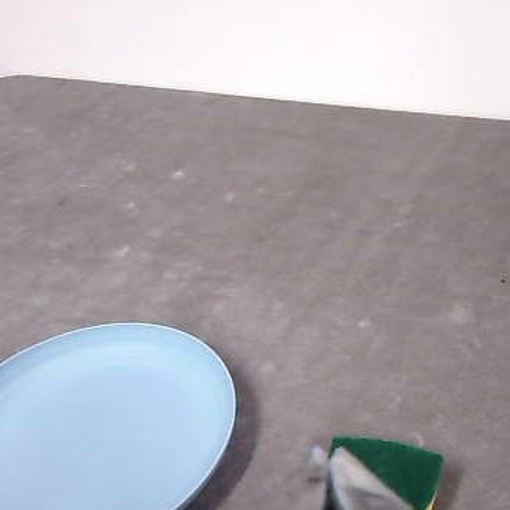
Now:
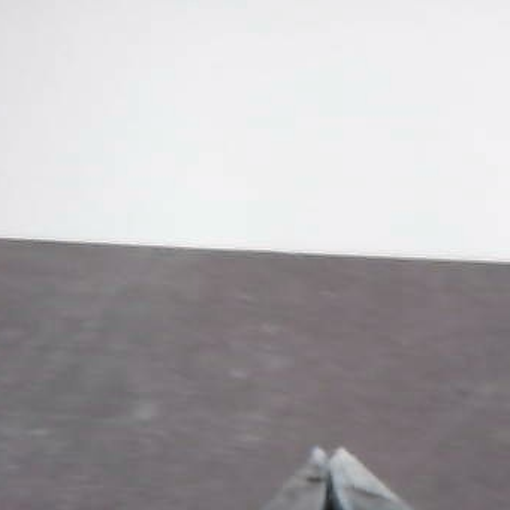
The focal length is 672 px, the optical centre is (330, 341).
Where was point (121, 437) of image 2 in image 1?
[438, 340]
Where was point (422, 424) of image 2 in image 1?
out of view
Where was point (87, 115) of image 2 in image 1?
out of view
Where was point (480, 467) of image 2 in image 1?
out of view
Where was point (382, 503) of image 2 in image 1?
on the gripper
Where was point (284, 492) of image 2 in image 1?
on the gripper
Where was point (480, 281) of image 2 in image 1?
out of view
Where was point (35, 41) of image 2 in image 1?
out of view
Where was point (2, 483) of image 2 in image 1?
[336, 372]
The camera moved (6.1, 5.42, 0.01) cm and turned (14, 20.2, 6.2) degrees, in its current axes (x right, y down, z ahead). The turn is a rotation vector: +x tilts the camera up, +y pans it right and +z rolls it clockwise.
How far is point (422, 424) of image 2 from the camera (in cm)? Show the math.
In image 1: out of view, so can't triangulate
Estimated depth: about 52.4 cm
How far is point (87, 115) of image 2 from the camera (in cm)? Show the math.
In image 1: out of view, so can't triangulate
Estimated depth: about 75.7 cm
